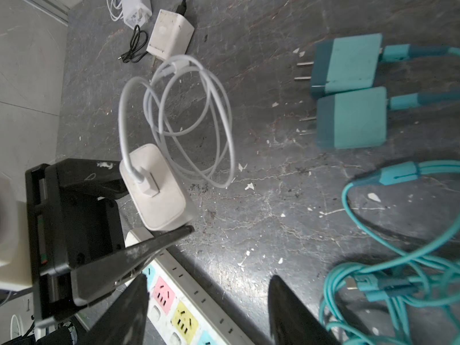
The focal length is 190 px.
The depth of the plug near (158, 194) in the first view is 10.4 cm.
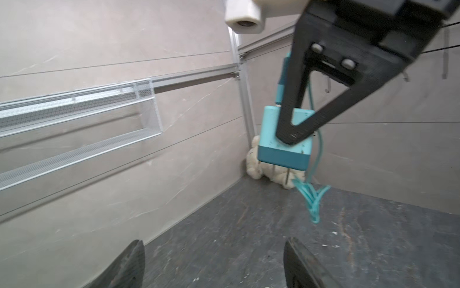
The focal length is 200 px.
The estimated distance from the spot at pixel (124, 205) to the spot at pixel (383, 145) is 74.3 cm.
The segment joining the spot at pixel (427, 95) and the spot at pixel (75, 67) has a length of 82.7 cm.
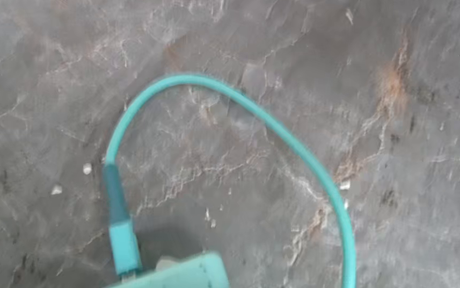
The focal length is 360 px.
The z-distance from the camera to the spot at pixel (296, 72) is 16.3 cm.
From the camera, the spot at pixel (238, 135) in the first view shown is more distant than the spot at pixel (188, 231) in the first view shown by 10.0 cm.
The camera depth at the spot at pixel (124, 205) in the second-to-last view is 54.2 cm.
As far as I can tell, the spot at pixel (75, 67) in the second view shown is 44.0 cm from the camera.
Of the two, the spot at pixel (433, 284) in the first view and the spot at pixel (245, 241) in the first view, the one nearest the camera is the spot at pixel (433, 284) in the first view.
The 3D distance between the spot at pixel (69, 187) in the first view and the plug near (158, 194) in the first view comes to 8.0 cm.
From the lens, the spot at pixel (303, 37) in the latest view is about 17.0 cm away.
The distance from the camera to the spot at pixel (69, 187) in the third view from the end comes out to 12.9 cm.
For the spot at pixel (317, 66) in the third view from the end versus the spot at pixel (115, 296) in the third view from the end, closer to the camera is the spot at pixel (317, 66) in the third view from the end.
